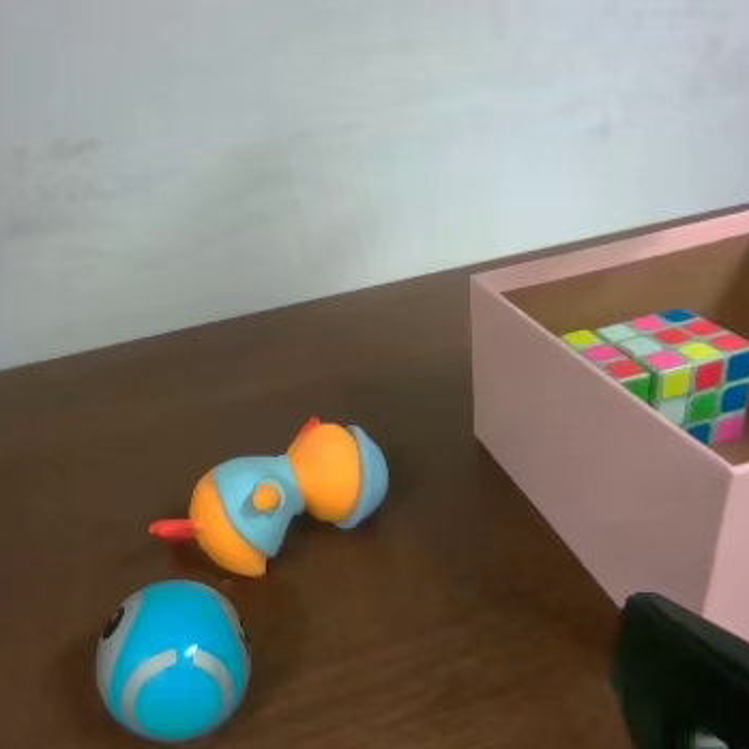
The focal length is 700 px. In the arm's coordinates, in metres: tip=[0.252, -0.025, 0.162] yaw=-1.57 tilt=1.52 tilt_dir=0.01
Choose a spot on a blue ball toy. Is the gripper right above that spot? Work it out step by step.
Blue ball toy: at (170, 651)
Spot straight below the gripper: below the image
Gap right in the image ~ -0.061 m
Gap up in the image ~ 0.104 m
Image right, in the arm's axes = (cos(yaw), sin(yaw)) = (cos(-1.57), sin(-1.57)) = (0.001, -1.000)
Image up, in the arm's axes = (-sin(yaw), cos(yaw)) = (1.000, 0.001)
Move = gap right * image right + gap up * image up = -0.061 * (0.001, -1.000) + 0.104 * (1.000, 0.001) = (0.104, 0.061) m
Goal = tip + move = (0.252, -0.025) + (0.104, 0.061) = (0.356, 0.036) m
Distance to move = sqrt(0.104**2 + 0.061**2) = 0.121 m
Lined up (within 0.02 m)? 0.121 >= 0.02, so no
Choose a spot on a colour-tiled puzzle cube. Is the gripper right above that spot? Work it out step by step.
Colour-tiled puzzle cube: at (670, 355)
Spot straight below the gripper: below the image
Gap right in the image ~ 0.180 m
Gap up in the image ~ 0.252 m
Image right, in the arm's axes = (cos(yaw), sin(yaw)) = (cos(-1.57), sin(-1.57)) = (0.001, -1.000)
Image up, in the arm's axes = (-sin(yaw), cos(yaw)) = (1.000, 0.001)
Move = gap right * image right + gap up * image up = 0.180 * (0.001, -1.000) + 0.252 * (1.000, 0.001) = (0.252, -0.180) m
Goal = tip + move = (0.252, -0.025) + (0.252, -0.180) = (0.504, -0.205) m
Distance to move = sqrt(0.252**2 + (-0.180)**2) = 0.310 m
Lined up (within 0.02 m)? 0.310 >= 0.02, so no
